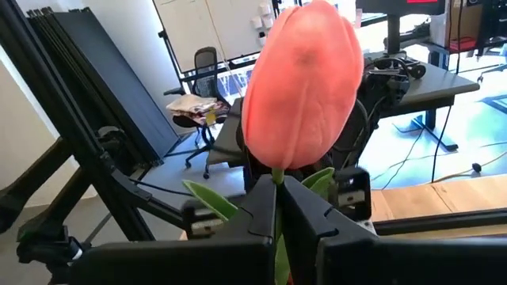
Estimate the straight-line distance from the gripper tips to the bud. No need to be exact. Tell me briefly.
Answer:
Something like 0.04 m.
